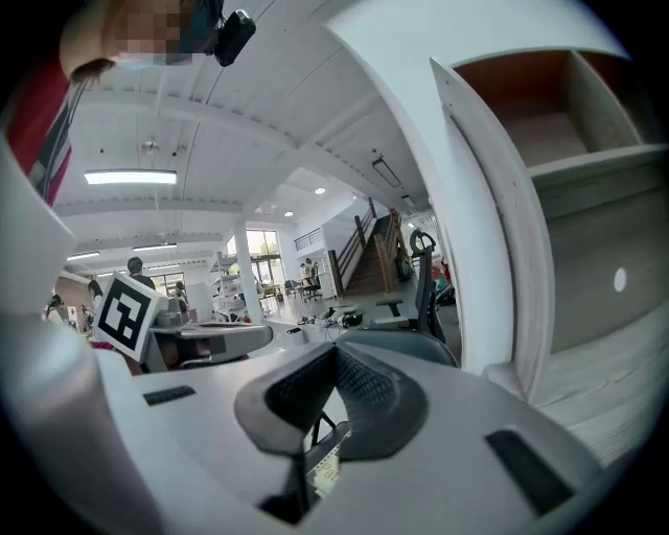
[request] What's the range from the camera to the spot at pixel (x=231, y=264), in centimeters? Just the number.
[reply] 350.6
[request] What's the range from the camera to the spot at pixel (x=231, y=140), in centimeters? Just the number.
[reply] 146.5
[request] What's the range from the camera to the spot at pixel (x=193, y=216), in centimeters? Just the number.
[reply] 265.8
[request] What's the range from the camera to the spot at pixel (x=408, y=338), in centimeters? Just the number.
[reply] 37.0
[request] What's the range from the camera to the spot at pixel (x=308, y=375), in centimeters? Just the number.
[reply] 7.1
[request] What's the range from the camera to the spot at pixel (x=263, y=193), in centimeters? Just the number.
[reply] 253.6
